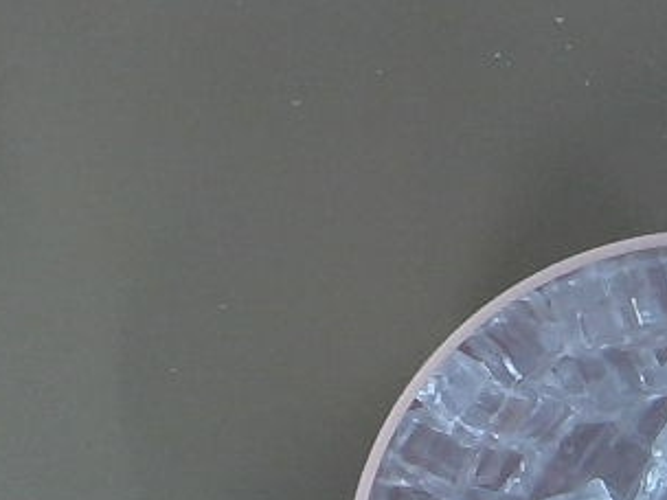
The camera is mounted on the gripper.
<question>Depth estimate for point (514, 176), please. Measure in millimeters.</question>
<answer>Point (514, 176) lies at roughly 377 millimeters from the camera.</answer>
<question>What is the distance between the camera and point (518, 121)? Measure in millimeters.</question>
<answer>The estimated depth of point (518, 121) from the camera is 375 millimeters.</answer>
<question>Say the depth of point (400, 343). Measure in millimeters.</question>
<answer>Looking through the camera, point (400, 343) is about 381 millimeters away.</answer>
